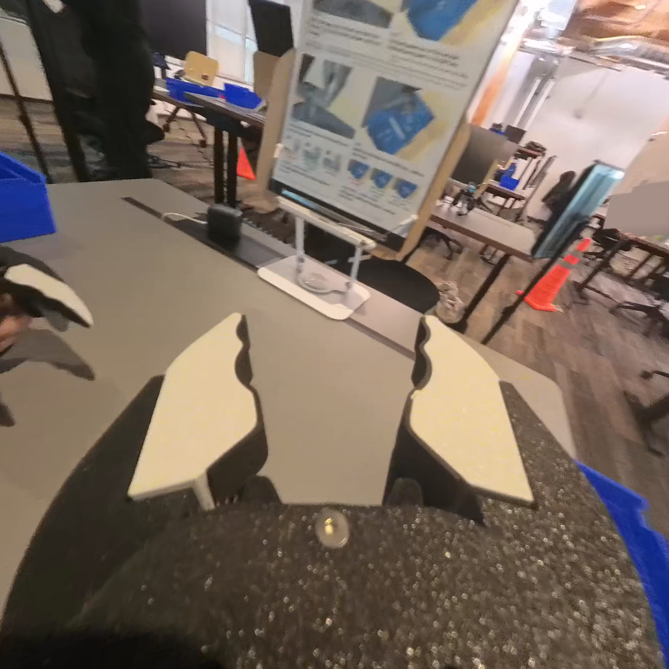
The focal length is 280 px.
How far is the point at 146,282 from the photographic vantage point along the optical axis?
50.0 centimetres

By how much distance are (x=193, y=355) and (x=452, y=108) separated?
1.555ft

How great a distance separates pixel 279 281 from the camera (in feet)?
2.001

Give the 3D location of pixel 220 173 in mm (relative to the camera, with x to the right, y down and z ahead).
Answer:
(-1038, -1470, 2561)

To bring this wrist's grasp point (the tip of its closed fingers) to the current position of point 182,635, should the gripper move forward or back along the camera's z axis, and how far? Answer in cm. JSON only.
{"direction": "back", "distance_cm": 10.6}

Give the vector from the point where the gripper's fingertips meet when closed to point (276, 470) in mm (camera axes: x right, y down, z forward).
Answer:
(-66, 164, 176)

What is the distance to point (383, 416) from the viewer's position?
416 mm

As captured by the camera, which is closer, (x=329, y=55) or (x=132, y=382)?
(x=132, y=382)

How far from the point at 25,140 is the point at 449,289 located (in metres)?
4.137

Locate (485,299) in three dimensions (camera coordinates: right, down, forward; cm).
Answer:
(144.8, -33.9, 269.0)

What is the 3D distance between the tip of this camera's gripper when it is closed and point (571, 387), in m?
2.448

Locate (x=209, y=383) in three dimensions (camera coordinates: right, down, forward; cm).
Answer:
(-3.8, 1.5, 8.4)

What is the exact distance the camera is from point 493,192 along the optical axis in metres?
3.446

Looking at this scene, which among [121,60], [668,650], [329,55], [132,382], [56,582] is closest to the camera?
[56,582]

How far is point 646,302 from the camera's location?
3.937 meters

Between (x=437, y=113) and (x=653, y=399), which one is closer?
(x=437, y=113)

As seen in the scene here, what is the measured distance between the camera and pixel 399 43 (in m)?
0.384

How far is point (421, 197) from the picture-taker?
433mm

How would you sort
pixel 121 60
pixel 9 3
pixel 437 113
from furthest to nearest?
pixel 121 60 > pixel 9 3 > pixel 437 113

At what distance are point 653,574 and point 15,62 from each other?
618.9 centimetres

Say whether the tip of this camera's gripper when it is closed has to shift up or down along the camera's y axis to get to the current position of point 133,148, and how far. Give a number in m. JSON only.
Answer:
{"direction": "up", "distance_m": 1.315}

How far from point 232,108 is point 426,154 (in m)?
2.142

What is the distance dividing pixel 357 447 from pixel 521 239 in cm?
178.2

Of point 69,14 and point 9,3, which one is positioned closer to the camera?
point 9,3

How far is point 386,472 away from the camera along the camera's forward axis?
1.153ft

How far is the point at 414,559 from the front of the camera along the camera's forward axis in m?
0.046
